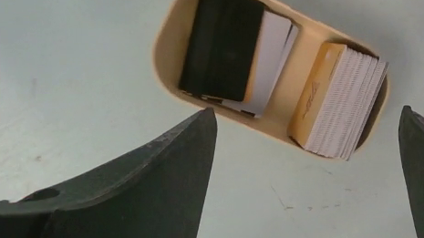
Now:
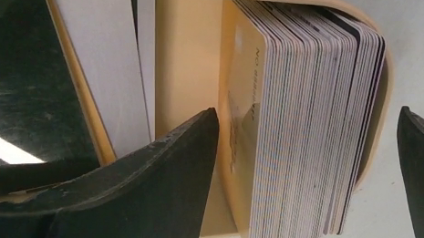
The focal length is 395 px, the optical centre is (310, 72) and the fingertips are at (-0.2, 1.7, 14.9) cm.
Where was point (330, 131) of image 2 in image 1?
[354, 107]
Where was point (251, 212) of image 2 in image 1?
[311, 131]
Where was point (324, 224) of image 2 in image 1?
[341, 151]
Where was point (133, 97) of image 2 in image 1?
[270, 75]
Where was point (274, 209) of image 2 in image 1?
[320, 136]
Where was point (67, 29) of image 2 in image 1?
[261, 33]
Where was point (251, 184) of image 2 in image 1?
[313, 123]
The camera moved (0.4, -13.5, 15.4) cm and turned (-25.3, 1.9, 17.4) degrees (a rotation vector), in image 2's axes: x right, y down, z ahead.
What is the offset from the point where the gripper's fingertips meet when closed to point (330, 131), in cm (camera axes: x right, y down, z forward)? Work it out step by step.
In image 1: (354, 107)
Lens distortion: small
Corrected for the turn = (354, 107) rotated by (25.3, -1.9, -17.4) degrees = (324, -85)
Parallax in y = -85 - 131 = -216 px
Pixels from centre = -85 - 72 = -157 px
Depth = (focal length · move down - pixels from centre · move ahead) / parallax = (395 · (-13.5) - (-157) · 15.4) / (-216) = (-5332.5 - (-2417.8)) / (-216) = -2914.7 / (-216) = 13.5 cm
Right of the camera = (x - centre x) · depth / focal length = (330 - 310) · 13.5 / 395 = 0.7 cm
Down from the camera = (y - centre y) · depth / focal length = (131 - 72) · 13.5 / 395 = 2.0 cm
From the fingertips = (right, down, depth) - fingertips = (0.7, 2.0, 13.5) - (-0.2, 1.7, 14.9) = (0.9, 0.3, -1.4) cm
Would the fingertips close on that exact spot? yes
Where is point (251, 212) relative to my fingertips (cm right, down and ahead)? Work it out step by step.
In image 1: (311, 131)
Lens distortion: small
Corrected for the turn = (311, 131) rotated by (25.3, -1.9, -17.4) degrees = (289, -46)
Parallax in y = -46 - 212 = -258 px
Pixels from centre = -46 - 72 = -118 px
Depth = (focal length · move down - pixels from centre · move ahead) / parallax = (395 · (-13.5) - (-118) · 15.4) / (-258) = (-5332.5 - (-1817.2)) / (-258) = -3515.3 / (-258) = 13.6 cm
Right of the camera = (x - centre x) · depth / focal length = (251 - 310) · 13.6 / 395 = -2.0 cm
Down from the camera = (y - centre y) · depth / focal length = (212 - 72) · 13.6 / 395 = 4.8 cm
From the fingertips = (right, down, depth) - fingertips = (-2.0, 4.8, 13.6) - (-0.2, 1.7, 14.9) = (-1.8, 3.1, -1.3) cm
Would the fingertips close on that exact spot? maybe
